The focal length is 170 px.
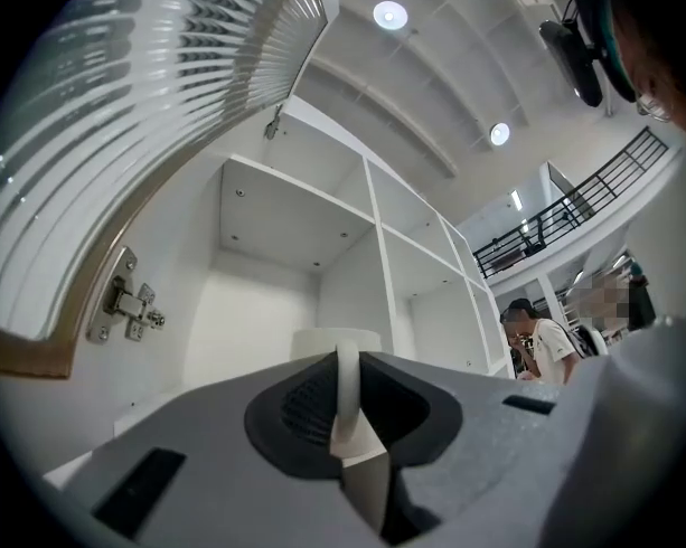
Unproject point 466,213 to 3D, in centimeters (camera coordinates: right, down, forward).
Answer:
(375.0, -186.0, 431.1)

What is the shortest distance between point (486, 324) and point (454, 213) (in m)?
5.300

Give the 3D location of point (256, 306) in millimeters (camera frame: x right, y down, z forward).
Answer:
(-188, 72, 343)

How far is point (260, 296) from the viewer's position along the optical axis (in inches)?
13.99

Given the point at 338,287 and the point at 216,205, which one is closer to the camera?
the point at 216,205

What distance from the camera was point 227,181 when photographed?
21.1cm

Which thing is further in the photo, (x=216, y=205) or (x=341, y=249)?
(x=341, y=249)

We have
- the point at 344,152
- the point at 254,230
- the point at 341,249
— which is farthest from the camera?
the point at 344,152

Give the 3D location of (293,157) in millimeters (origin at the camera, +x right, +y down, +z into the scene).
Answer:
(-152, -362, 450)

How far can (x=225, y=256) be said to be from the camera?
343 mm

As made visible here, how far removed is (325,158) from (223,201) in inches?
13.88

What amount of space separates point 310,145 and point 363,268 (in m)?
0.411

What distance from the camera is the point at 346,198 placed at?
0.459 meters

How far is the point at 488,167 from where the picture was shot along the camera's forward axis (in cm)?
345.8

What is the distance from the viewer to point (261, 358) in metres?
0.303

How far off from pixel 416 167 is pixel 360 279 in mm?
5225

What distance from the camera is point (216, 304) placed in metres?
0.296

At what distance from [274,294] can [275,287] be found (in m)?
0.017

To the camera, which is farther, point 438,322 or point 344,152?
point 438,322

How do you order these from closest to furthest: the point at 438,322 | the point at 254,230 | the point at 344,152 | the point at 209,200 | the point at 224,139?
1. the point at 224,139
2. the point at 209,200
3. the point at 254,230
4. the point at 344,152
5. the point at 438,322

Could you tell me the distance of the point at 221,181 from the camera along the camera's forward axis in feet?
0.675

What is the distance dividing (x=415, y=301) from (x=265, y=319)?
20.91 inches

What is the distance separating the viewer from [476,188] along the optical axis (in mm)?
3795
